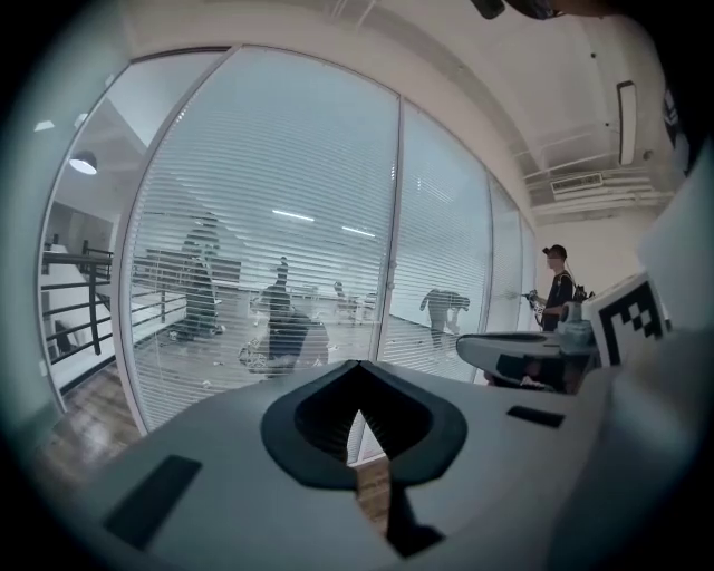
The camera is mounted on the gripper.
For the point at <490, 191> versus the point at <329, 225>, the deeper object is the point at <490, 191>.
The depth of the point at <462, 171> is 1019 millimetres.
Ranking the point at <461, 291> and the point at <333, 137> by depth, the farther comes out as the point at <461, 291>.
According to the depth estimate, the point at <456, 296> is 991 millimetres from the camera.
